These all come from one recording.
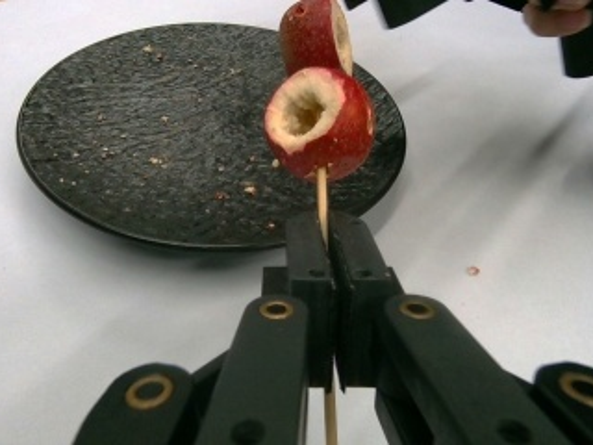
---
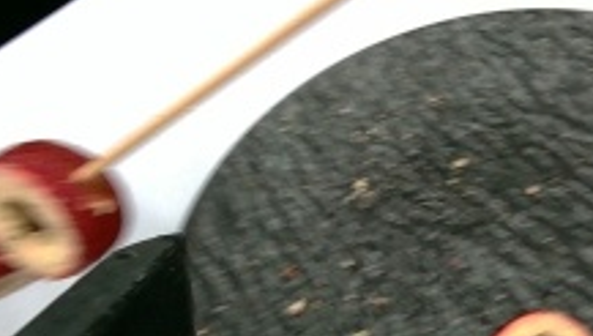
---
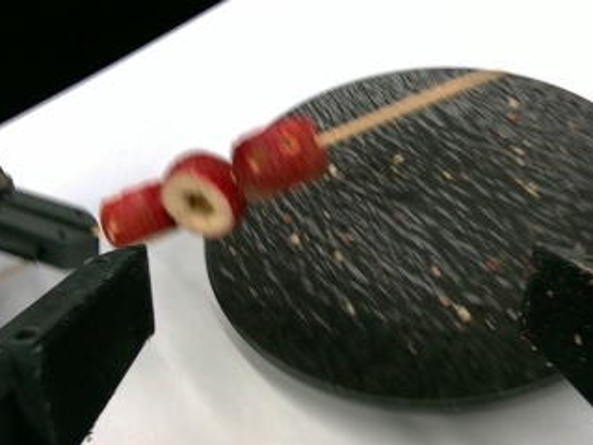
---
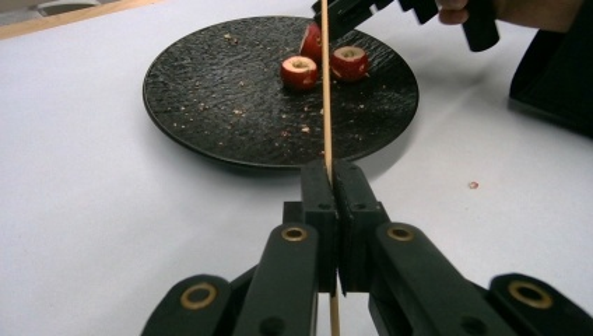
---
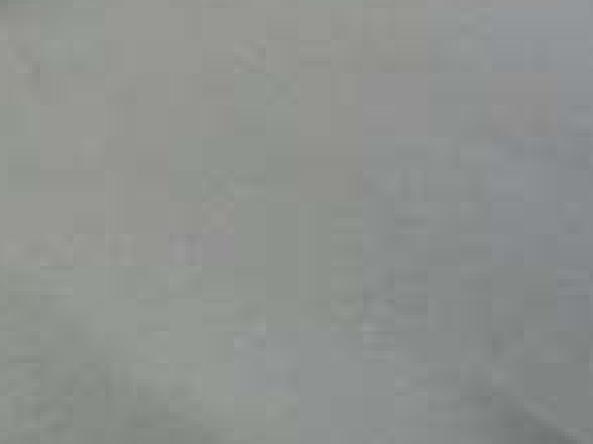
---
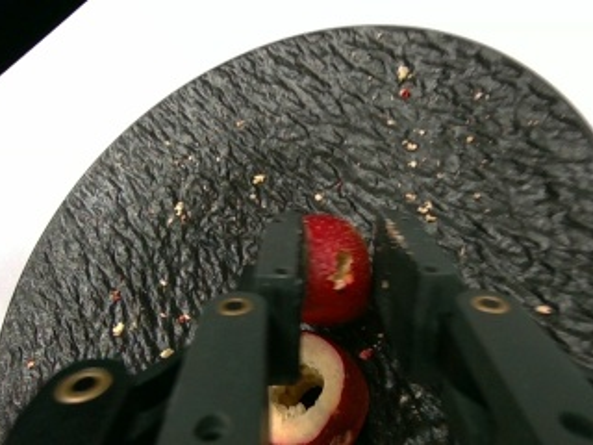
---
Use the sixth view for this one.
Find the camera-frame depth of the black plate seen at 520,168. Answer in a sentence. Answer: The image puts the black plate seen at 520,168 at a depth of 11.0 cm.
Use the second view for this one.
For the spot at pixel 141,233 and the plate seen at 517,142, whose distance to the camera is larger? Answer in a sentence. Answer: Checking the spot at pixel 141,233 against the plate seen at 517,142, the farther from the camera turns out to be the spot at pixel 141,233.
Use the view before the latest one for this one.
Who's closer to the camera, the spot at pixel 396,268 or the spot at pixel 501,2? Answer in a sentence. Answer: Out of the spot at pixel 396,268 and the spot at pixel 501,2, closest to the camera is the spot at pixel 396,268.
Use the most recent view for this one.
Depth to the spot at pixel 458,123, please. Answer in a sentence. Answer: The distance from the camera to the spot at pixel 458,123 is 12.9 cm.
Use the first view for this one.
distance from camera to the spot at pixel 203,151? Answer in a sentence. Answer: The distance from the camera to the spot at pixel 203,151 is 21.8 cm.
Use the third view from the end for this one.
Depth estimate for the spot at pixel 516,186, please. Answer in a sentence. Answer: Measured from the camera, the spot at pixel 516,186 is 19.9 cm away.
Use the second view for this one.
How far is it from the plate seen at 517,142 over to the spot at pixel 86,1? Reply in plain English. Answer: Straight-line distance, the plate seen at 517,142 to the spot at pixel 86,1: 38.0 cm.
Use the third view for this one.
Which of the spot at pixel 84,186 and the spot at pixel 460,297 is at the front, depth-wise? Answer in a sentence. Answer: Between the spot at pixel 84,186 and the spot at pixel 460,297, the one closer to the camera is the spot at pixel 460,297.
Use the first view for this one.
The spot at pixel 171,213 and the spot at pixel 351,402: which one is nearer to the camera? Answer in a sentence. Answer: The spot at pixel 171,213 and the spot at pixel 351,402 differ in depth, and the closer of them is the spot at pixel 351,402.
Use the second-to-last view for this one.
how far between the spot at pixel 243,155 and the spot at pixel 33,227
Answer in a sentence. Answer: Measured in 3D, the distance from the spot at pixel 243,155 to the spot at pixel 33,227 is 3.7 cm.
